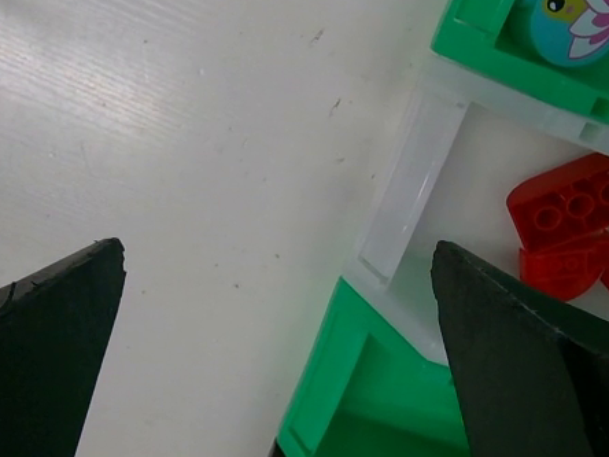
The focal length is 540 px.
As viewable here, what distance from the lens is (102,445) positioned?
0.390 m

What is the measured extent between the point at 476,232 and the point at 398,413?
0.134m

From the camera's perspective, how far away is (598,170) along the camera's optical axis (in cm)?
25.7

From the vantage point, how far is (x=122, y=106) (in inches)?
11.06

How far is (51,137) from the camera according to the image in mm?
291

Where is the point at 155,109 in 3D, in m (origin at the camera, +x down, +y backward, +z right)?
(-0.063, -0.281, -0.079)

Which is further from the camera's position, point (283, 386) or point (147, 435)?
point (147, 435)

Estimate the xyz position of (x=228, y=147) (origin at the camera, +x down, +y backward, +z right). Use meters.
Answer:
(-0.044, -0.287, -0.041)

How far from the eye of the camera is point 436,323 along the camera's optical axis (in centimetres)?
25.3

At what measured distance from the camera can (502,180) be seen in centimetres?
28.4

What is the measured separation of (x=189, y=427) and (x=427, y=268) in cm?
20.1

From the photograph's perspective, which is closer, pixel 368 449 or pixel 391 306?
pixel 391 306

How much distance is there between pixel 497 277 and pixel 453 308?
0.021m

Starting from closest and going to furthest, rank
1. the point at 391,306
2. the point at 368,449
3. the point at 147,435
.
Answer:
1. the point at 391,306
2. the point at 368,449
3. the point at 147,435

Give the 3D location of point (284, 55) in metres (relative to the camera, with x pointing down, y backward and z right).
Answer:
(-0.087, -0.265, -0.010)

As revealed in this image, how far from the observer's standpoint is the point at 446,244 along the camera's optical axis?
14.1cm

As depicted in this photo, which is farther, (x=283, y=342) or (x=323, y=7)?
(x=283, y=342)

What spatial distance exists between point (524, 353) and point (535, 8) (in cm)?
17.9

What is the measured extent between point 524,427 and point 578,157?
0.727 feet

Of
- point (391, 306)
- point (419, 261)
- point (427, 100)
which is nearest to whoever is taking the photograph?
point (427, 100)

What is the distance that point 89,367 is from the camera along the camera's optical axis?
0.130 metres

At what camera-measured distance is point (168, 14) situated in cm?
25.9
